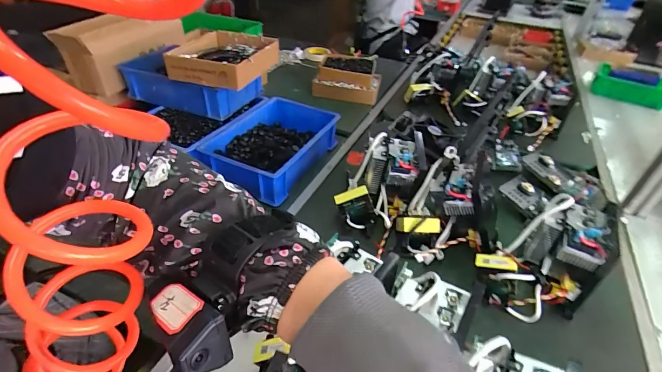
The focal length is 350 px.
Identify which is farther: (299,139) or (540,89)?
(540,89)

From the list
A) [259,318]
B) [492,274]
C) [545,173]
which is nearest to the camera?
[259,318]

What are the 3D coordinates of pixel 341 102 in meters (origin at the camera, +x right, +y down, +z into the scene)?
(0.036, -0.281, 1.192)

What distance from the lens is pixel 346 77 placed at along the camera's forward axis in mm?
1163

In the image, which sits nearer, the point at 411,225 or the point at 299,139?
the point at 411,225

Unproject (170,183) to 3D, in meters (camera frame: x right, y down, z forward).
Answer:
(-0.115, -0.002, 0.253)

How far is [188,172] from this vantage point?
262 millimetres

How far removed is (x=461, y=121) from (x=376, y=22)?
1.433 m

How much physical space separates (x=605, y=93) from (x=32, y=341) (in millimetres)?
1771

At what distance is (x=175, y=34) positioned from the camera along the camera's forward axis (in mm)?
1056

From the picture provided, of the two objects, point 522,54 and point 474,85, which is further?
point 522,54

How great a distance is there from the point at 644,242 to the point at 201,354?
90.6cm

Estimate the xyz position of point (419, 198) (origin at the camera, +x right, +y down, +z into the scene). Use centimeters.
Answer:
(16.3, 2.2, 65.2)

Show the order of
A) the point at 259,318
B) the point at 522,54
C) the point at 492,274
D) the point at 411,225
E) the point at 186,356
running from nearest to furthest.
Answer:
the point at 186,356
the point at 259,318
the point at 492,274
the point at 411,225
the point at 522,54

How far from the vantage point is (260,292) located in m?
0.203

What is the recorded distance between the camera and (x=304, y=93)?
4.128 ft

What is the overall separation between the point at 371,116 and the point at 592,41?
163.3 centimetres

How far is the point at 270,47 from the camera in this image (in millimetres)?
890

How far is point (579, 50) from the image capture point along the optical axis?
1.993 m

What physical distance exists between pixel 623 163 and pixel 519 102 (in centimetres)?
75.6

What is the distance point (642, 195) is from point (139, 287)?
962 millimetres

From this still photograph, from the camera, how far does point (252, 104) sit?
927 mm

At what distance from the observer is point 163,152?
0.270m
